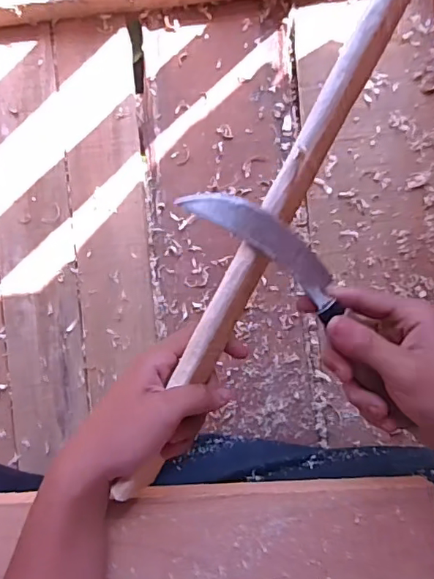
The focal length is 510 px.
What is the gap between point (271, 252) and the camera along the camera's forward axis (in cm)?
33.5

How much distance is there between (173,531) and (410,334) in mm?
213

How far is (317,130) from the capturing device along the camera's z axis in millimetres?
336

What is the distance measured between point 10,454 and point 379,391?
447 mm

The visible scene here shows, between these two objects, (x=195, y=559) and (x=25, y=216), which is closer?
(x=195, y=559)

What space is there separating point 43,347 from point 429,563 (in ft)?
1.453

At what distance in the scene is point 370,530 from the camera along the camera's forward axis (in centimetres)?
36.0

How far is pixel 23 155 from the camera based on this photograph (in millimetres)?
607

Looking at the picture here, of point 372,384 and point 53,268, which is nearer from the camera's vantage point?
point 372,384

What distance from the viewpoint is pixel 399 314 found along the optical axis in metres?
0.336

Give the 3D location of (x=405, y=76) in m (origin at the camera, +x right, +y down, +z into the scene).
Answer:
(0.202, -0.227, 0.594)

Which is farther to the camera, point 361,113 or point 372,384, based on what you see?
point 361,113

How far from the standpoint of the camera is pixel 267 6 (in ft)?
2.010

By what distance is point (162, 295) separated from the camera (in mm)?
591

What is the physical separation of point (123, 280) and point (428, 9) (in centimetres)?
44.2

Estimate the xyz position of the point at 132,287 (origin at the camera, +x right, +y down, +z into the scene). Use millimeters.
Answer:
(-98, -1, 588)

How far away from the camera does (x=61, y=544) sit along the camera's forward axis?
30.4 centimetres

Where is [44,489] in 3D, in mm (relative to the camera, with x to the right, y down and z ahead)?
(-111, 129, 315)

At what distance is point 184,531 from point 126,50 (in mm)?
523

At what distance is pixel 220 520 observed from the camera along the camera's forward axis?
35.6 cm

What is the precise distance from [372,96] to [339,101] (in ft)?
0.929
